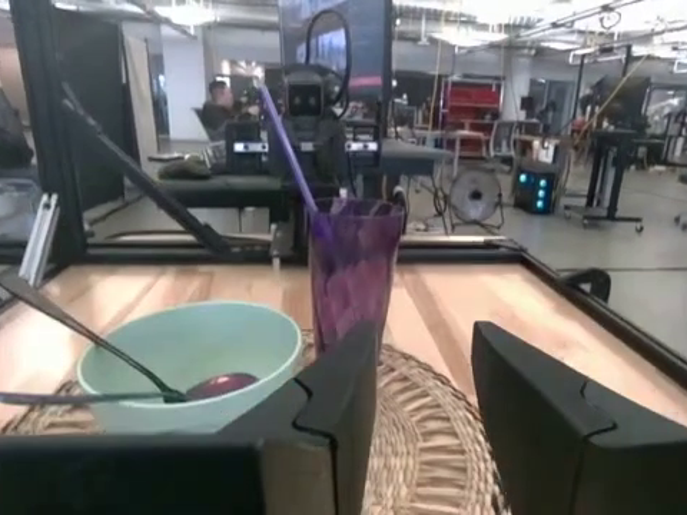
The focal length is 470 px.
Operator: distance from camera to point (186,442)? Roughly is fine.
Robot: 4 centimetres
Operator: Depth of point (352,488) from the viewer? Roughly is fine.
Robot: 7 centimetres
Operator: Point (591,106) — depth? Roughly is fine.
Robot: 437 centimetres
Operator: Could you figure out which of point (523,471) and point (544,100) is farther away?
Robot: point (544,100)
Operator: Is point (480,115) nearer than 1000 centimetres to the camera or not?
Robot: yes
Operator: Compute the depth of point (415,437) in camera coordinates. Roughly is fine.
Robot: 36 centimetres
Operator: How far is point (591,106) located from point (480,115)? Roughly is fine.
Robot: 119 centimetres
